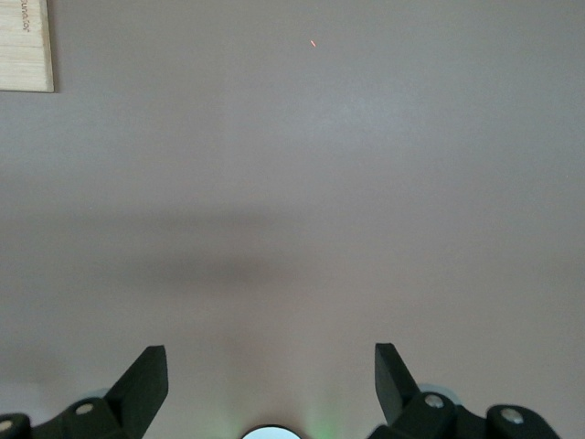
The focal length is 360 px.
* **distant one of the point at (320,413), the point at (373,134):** the point at (320,413)
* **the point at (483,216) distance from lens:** 24 inches
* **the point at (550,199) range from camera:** 24 inches
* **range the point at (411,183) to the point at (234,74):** 13 inches
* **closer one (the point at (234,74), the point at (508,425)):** the point at (508,425)
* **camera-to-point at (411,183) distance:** 23 inches
